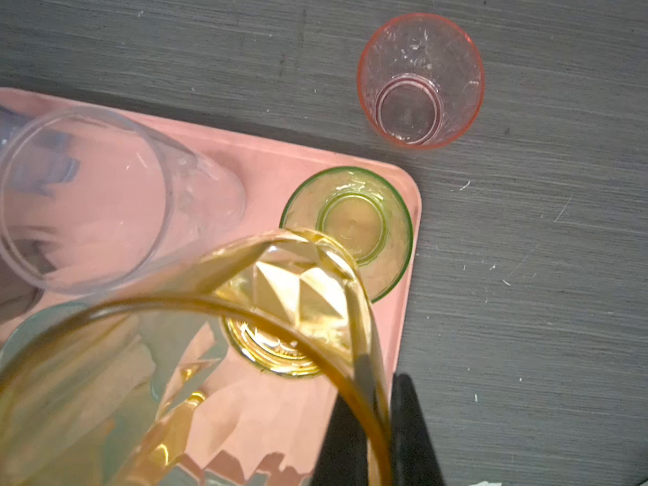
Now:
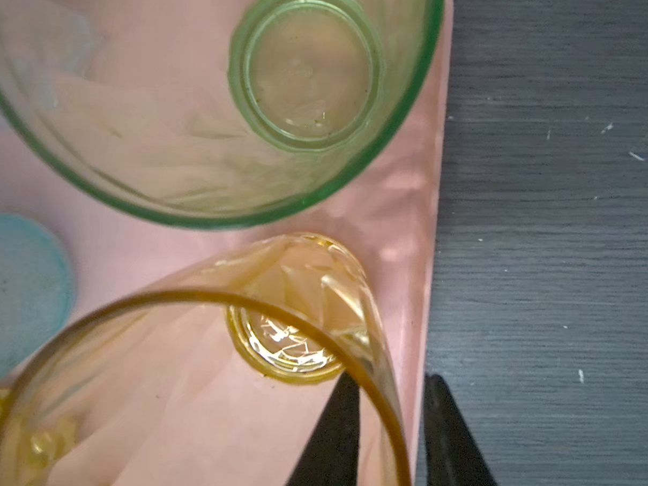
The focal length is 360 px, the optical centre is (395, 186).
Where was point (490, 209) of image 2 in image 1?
[433, 302]
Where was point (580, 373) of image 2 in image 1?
[475, 396]
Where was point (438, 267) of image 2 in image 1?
[405, 330]
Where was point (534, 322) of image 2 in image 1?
[452, 365]
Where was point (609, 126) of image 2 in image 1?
[493, 266]
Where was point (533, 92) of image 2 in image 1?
[457, 246]
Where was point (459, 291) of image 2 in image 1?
[414, 344]
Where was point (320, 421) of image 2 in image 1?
on the gripper
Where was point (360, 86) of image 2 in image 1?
[375, 236]
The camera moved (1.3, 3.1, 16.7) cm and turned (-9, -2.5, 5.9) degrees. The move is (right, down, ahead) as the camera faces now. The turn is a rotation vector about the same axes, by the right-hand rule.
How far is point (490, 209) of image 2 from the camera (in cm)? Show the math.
Same point in image 1: (433, 302)
Lens distortion: small, but non-square pixels can throw off triangulation
Depth by eye ≈ 16.0 cm
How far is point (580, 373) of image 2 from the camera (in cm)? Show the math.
Same point in image 1: (475, 396)
Lens distortion: small, but non-square pixels can throw off triangulation
Depth by eye ≈ 16.9 cm
